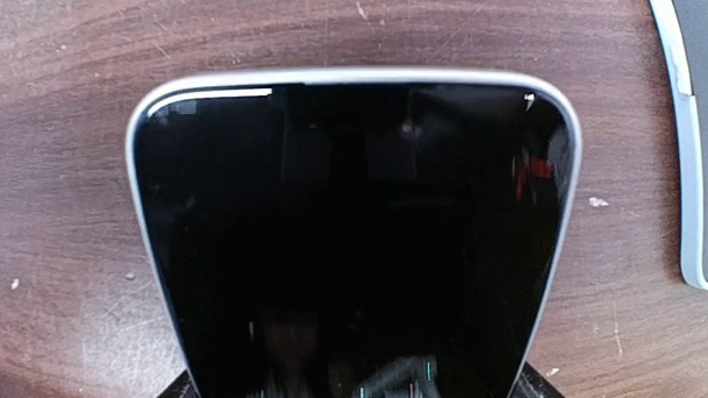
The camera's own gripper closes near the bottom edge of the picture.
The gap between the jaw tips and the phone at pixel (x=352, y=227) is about 2.2 inches.
